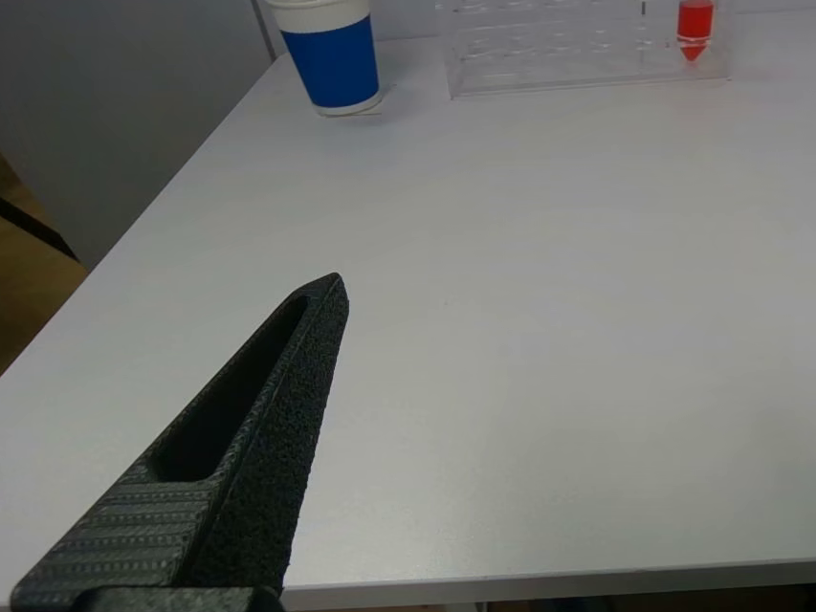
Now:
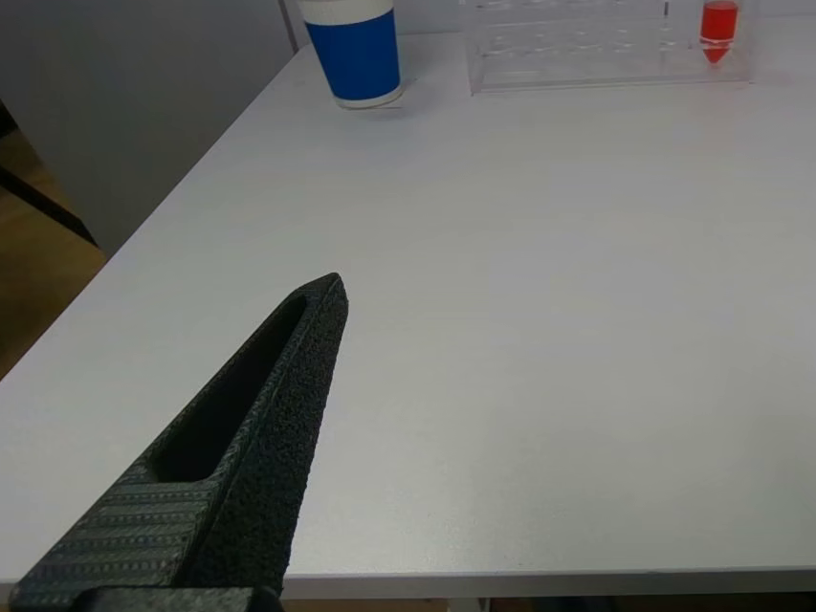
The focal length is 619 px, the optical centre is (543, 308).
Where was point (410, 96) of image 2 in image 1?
[390, 101]
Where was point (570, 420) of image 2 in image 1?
[556, 421]
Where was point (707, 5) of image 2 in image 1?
[683, 3]
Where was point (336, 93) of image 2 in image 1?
[314, 100]
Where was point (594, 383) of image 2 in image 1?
[579, 384]
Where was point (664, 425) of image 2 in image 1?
[649, 423]
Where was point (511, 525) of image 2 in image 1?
[499, 529]
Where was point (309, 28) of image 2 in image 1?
[285, 36]
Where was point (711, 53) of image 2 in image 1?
[688, 51]
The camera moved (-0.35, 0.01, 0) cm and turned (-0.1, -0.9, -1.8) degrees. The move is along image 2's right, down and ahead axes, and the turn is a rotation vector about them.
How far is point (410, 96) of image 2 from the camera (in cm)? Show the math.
Match in image 1: (390, 101)
Lens distortion: small
With the camera's turn undone = (390, 101) rotated by (0.1, 0.9, 1.8) degrees = (407, 96)
Disparity in x = 407 − 410 = -3 px, too small to triangulate
Depth ≈ 54.2 cm
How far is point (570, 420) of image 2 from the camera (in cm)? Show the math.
Match in image 1: (556, 421)
Lens distortion: small
With the camera's turn undone = (556, 421) rotated by (0.1, 0.9, 1.8) degrees = (562, 420)
Disparity in x = 562 − 570 = -8 px, too small to triangulate
Depth ≈ 26.4 cm
